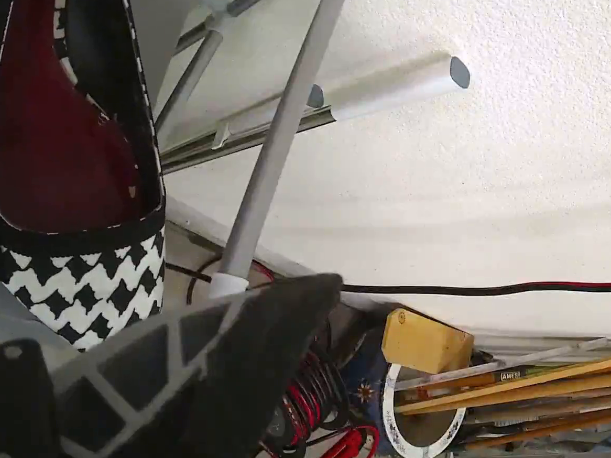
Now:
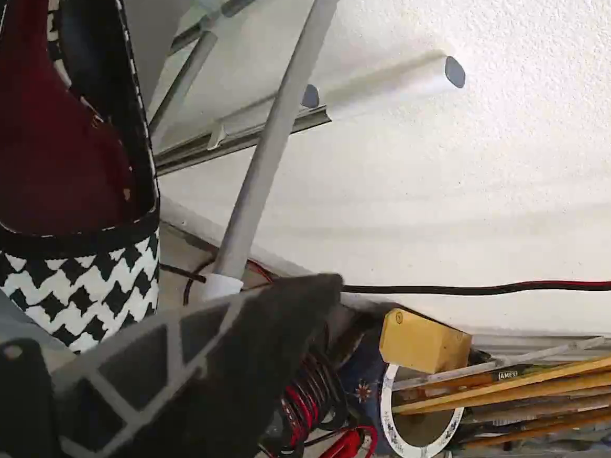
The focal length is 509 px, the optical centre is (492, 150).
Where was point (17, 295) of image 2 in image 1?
[22, 292]
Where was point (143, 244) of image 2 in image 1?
[149, 243]
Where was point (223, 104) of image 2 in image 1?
[228, 103]
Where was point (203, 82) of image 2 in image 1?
[208, 80]
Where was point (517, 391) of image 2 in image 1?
[520, 392]
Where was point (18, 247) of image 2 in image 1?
[23, 244]
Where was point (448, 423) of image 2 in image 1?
[450, 423]
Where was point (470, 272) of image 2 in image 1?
[473, 272]
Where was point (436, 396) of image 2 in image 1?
[438, 396]
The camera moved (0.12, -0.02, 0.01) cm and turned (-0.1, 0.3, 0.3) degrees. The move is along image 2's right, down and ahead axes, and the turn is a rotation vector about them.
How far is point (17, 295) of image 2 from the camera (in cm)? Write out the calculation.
In image 1: (22, 292)
Lens distortion: too large to triangulate
Depth ≈ 16.6 cm
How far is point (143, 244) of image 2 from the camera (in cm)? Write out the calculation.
In image 1: (149, 243)
Lens distortion: too large to triangulate
Depth ≈ 20.4 cm
